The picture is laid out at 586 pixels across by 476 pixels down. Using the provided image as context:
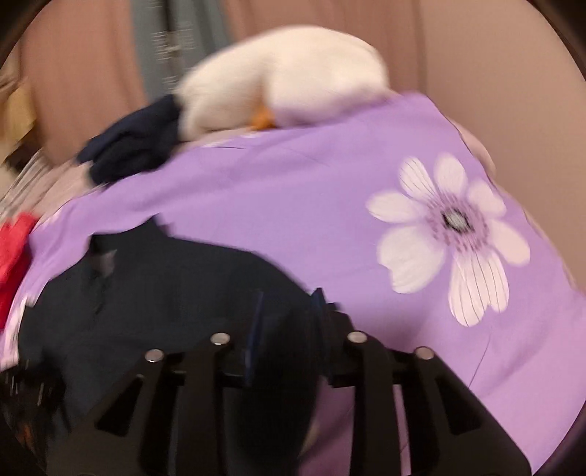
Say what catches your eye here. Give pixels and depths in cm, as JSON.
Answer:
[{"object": "sheet", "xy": [329, 205], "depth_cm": 28.9}, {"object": "plush", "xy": [293, 77], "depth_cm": 30.8}]

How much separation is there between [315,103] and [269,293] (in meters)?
0.314

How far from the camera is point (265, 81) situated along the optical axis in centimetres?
34.1

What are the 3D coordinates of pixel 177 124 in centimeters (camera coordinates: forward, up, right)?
(40.1, 24.6, -24.6)

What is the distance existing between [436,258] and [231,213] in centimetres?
26.6

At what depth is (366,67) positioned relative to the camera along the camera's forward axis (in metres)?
0.318

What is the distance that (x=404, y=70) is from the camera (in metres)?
0.777

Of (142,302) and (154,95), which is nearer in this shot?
(142,302)

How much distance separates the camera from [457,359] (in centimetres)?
12.7

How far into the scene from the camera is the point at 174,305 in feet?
0.645

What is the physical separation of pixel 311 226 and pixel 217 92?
1.157 ft

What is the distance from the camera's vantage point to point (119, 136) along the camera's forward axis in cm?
30.4

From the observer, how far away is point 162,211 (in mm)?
345

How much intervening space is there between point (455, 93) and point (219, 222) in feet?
3.551

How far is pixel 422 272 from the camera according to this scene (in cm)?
19.5

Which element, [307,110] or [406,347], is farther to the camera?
[307,110]

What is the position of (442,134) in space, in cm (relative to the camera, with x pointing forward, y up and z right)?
(31.4, 19.1, 28.1)

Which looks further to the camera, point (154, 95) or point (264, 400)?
point (154, 95)
